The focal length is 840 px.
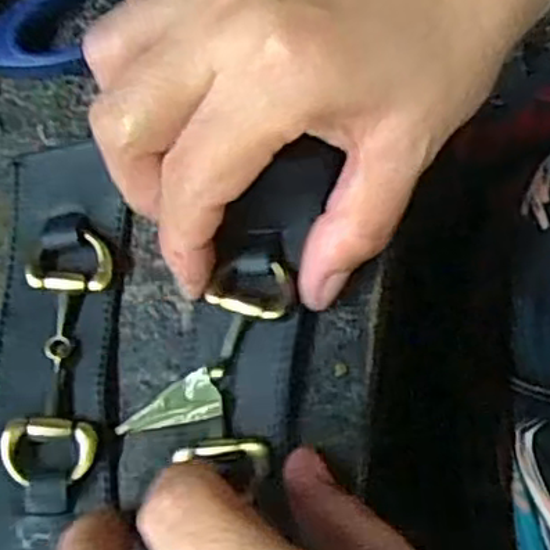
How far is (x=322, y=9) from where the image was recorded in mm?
204

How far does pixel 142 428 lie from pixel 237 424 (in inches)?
1.11

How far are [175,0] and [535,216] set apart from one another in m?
0.17

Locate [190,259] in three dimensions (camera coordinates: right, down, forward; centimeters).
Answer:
(-2.3, -0.4, 23.5)

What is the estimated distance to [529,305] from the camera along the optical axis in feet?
1.01

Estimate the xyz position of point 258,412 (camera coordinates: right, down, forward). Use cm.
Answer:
(-0.5, 4.0, 24.1)

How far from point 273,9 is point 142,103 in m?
0.04

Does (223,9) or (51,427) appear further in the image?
(51,427)

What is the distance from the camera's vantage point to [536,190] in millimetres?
327

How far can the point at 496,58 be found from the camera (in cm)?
22.4

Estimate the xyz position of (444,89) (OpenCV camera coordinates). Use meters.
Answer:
(0.044, -0.048, 0.219)

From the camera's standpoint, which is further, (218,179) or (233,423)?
(233,423)

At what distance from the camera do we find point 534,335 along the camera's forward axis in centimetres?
30.6

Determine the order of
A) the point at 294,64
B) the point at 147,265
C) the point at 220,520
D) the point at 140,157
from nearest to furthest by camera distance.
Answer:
the point at 220,520 < the point at 294,64 < the point at 140,157 < the point at 147,265

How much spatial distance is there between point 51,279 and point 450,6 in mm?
138

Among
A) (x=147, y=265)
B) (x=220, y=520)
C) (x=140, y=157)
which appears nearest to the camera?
(x=220, y=520)

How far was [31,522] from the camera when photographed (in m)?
0.23

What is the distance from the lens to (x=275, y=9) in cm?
20.4

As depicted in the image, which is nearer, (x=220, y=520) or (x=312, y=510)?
(x=220, y=520)

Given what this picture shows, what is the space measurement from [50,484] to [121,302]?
58mm

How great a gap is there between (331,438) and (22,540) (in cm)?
9.0

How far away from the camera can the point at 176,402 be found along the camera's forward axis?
0.24 meters

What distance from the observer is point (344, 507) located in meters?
0.21
